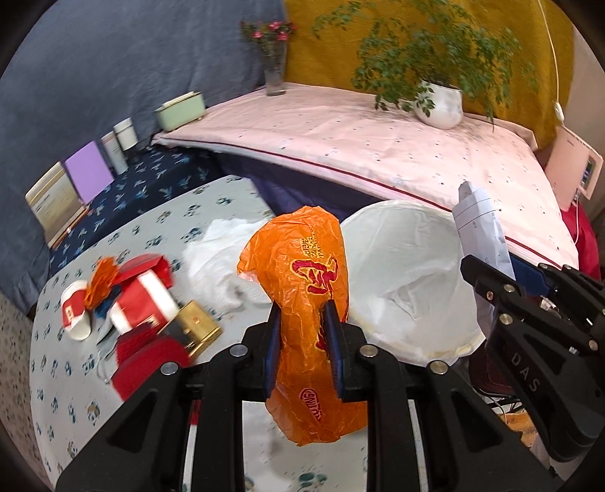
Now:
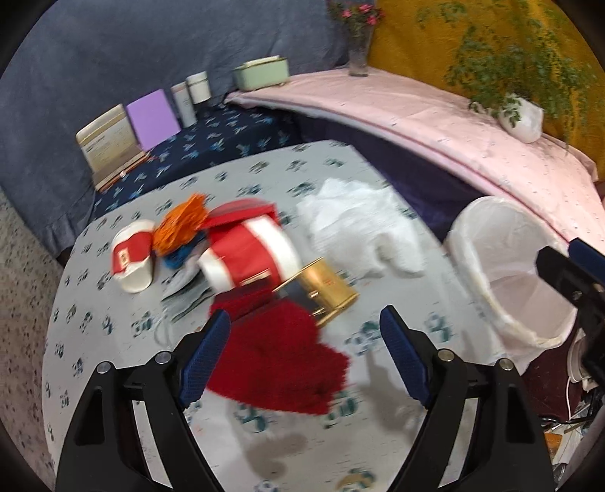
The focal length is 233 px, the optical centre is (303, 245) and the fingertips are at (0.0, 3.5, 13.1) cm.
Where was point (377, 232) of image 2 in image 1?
[225, 274]
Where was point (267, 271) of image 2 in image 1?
[152, 316]
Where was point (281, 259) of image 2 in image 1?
[161, 305]
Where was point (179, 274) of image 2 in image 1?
[105, 323]
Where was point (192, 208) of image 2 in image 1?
[102, 270]
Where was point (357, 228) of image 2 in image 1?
[213, 271]
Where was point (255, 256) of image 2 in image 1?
[144, 305]
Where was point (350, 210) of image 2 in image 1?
[221, 251]
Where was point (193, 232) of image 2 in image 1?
[108, 289]
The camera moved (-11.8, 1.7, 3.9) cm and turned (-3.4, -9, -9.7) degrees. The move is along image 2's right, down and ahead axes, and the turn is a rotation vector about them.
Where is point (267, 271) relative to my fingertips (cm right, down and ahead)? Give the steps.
In image 1: (152, 316)
Lens distortion: too large to triangulate
Depth by eye ≈ 21.8 cm
Right of the camera = (x - centre x) * depth / focal length = (267 - 303) * 21.8 / 233 = -3.4 cm
Down from the camera = (y - centre y) * depth / focal length = (271 - 245) * 21.8 / 233 = 2.4 cm
From the fingertips = (right, down, depth) - fingertips = (-3.4, 2.4, 21.8) - (0.0, 3.5, 13.1) = (-3.4, -1.1, 8.7) cm
Between the fingers? no
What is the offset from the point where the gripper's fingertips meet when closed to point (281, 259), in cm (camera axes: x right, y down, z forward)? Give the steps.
In image 1: (161, 305)
Lens distortion: too large to triangulate
Depth by eye ≈ 22.4 cm
Right of the camera = (x - centre x) * depth / focal length = (281 - 303) * 22.4 / 233 = -2.1 cm
Down from the camera = (y - centre y) * depth / focal length = (259 - 245) * 22.4 / 233 = 1.3 cm
From the fingertips = (right, down, depth) - fingertips = (-2.1, 1.3, 22.4) - (0.0, 3.5, 13.1) = (-2.1, -2.2, 9.3) cm
Between the fingers? no
